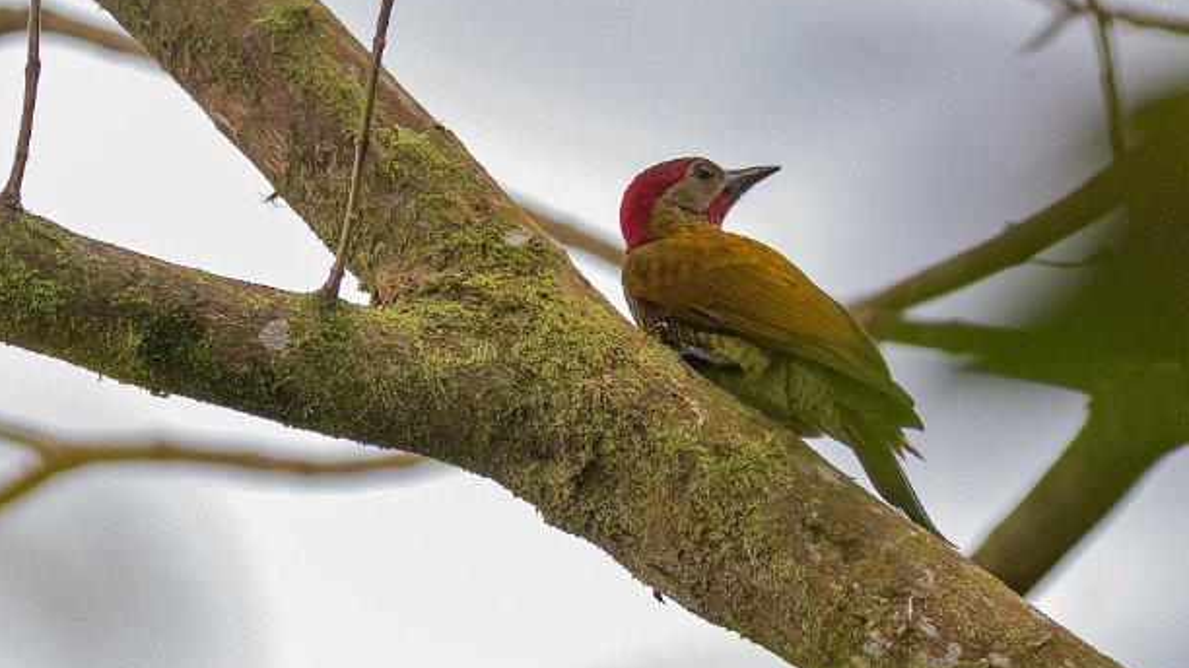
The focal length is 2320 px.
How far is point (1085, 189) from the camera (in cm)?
43.1
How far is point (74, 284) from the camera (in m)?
0.792
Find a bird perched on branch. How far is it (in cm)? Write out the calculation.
Position in the image: (758, 321)
Endpoints: (630, 185), (937, 534)
Span in the image = √((937 - 630)² + (534 - 185)²) = 465 px
True span ≈ 20.5 cm
Depth = focal length · true span / span in the image = 2320 · 20.5 / 465 = 102.3 cm
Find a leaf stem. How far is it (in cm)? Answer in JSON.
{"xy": [362, 134], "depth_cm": 80.3}
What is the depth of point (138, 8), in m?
1.040
